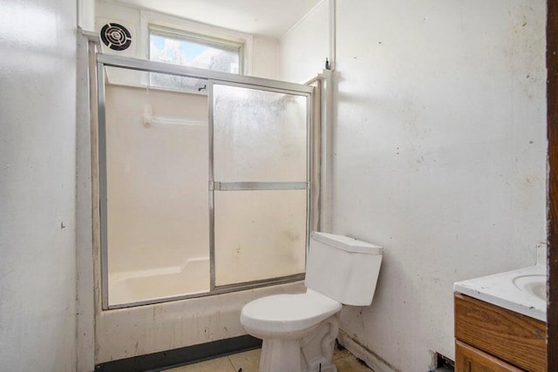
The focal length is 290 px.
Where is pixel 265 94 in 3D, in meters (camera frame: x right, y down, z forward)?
(-0.10, -0.67, 2.09)

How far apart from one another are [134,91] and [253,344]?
2270 millimetres

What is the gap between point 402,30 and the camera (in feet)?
5.08

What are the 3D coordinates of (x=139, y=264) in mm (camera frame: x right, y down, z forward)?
(-1267, 710, 2598)

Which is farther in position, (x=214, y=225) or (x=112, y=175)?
(x=112, y=175)

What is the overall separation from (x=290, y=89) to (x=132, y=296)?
6.70 ft

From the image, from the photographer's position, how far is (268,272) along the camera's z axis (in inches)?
82.7

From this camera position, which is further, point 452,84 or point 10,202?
point 452,84

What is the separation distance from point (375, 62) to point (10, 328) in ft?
6.45

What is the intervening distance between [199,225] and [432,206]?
6.96ft

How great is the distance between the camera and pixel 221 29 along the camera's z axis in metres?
2.75

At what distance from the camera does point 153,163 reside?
2.65 meters

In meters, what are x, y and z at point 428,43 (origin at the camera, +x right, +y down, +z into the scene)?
(0.74, -0.70, 1.41)

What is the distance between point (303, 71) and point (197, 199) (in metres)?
1.56

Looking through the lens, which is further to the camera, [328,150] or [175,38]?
[175,38]

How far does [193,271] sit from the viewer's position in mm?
2752

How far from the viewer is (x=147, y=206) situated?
264 cm

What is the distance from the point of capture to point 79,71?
156 centimetres

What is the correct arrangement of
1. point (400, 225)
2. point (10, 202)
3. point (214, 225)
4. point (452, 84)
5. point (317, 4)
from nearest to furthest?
point (10, 202)
point (452, 84)
point (400, 225)
point (214, 225)
point (317, 4)

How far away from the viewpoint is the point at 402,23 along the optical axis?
61.0 inches

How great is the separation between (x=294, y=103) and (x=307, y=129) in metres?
0.22

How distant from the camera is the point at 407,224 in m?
1.54

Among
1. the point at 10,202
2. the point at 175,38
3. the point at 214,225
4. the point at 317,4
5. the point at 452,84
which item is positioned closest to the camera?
the point at 10,202
